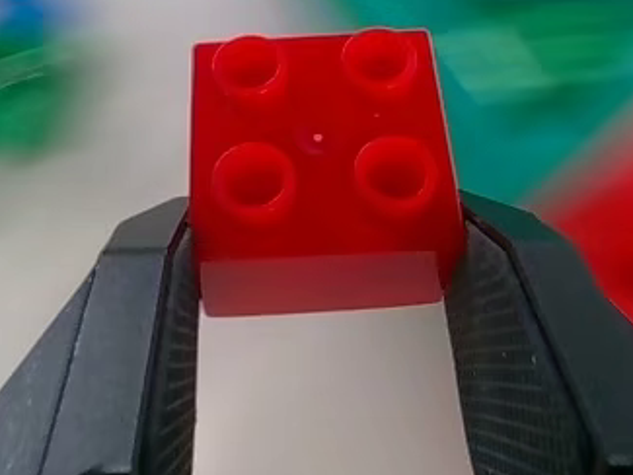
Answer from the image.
### Can you tell how far point <121, 298> is from the camera? [inches]
2.8 in

### Point to a red block, then give the depth in inches. Write 'unknown' for anything that's not in the picture.
<320, 199>, 3.5 in

### Give an estimate of the distance between point <281, 121> and point <501, 392>. [inches]
1.6 in

